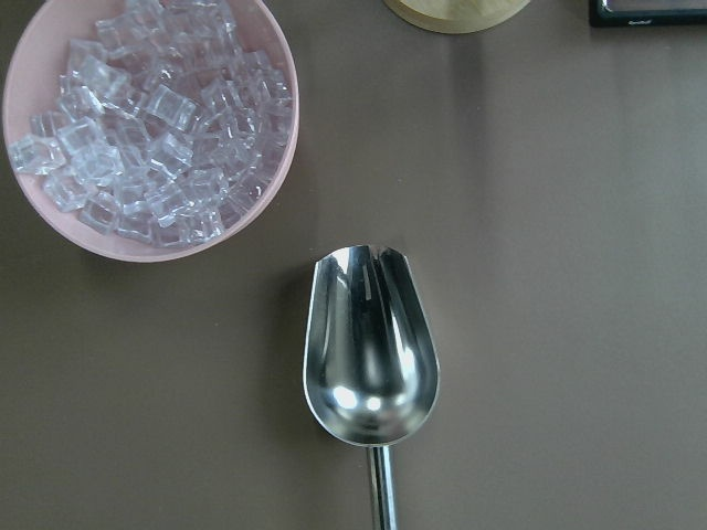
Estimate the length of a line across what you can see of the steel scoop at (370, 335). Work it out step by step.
Real size ≈ 16.5 cm
Edge pixels: (370, 246), (370, 475)
Size in pixels = 475 − 246 = 229 px
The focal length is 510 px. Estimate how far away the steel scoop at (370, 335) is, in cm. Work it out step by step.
Depth = focal length × real size / size in pixels = 510 × 16.5 / 229 = 36.7 cm
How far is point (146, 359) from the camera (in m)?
0.420
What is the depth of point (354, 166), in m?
0.407
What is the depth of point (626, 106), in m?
0.387
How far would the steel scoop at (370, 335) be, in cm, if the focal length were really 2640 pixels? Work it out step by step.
Depth = focal length × real size / size in pixels = 2640 × 16.5 / 229 = 190.2 cm
